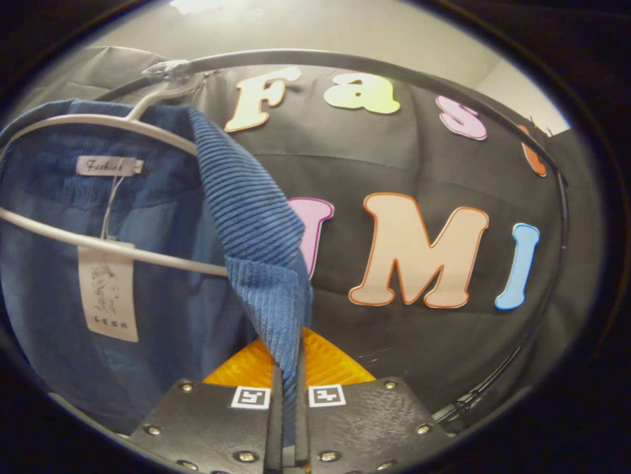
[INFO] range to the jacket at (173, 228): 12 cm
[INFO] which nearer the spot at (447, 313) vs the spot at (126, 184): The spot at (126, 184)
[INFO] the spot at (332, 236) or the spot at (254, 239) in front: The spot at (254, 239)
